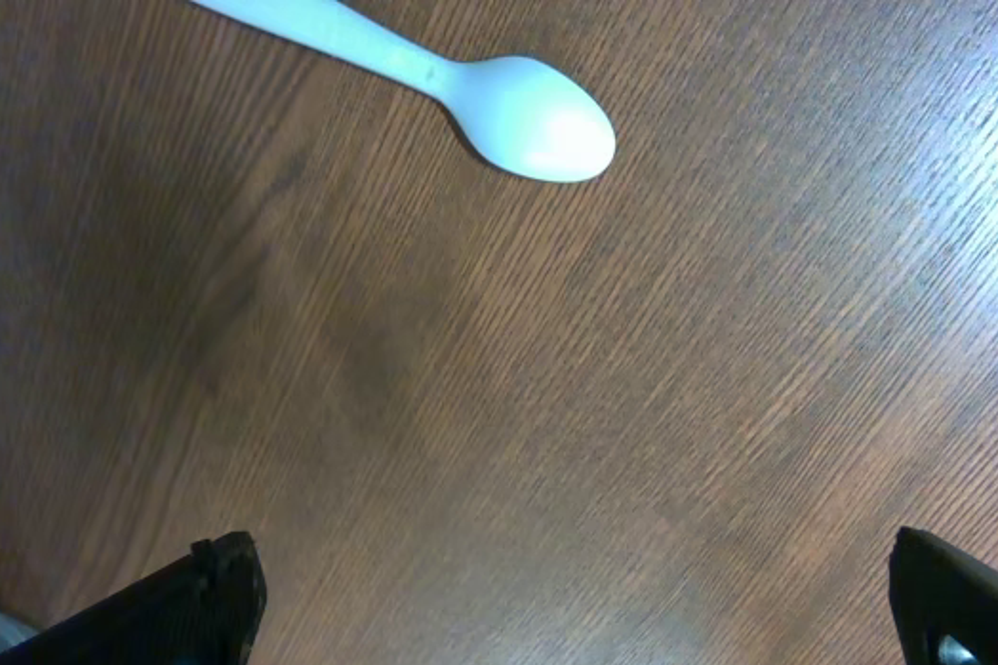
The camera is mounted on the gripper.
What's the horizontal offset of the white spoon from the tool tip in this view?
Left 0.009 meters.
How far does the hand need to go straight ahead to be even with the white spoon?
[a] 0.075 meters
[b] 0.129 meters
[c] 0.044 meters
[b]
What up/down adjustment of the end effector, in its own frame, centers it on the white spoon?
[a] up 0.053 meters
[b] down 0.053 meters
[a]
